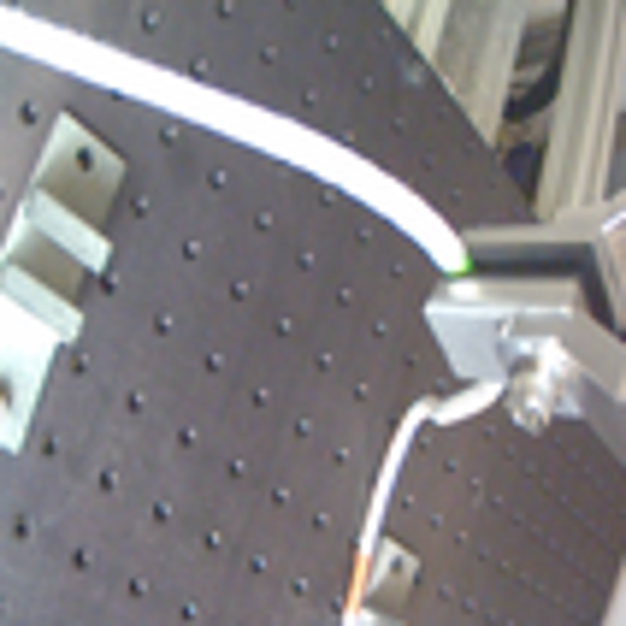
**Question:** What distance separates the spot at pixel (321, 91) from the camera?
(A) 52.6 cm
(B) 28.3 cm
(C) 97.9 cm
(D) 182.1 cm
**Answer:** B

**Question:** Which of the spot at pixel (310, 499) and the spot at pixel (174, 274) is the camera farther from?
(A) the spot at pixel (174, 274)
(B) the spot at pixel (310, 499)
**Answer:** B

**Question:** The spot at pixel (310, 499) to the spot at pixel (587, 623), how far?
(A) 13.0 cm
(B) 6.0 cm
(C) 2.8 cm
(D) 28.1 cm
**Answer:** D

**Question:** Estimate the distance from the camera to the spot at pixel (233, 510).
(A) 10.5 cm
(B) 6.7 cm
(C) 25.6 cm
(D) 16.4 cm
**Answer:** C

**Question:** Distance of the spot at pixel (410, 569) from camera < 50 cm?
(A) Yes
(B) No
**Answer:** A

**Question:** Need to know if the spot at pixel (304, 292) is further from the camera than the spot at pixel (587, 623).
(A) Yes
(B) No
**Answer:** B

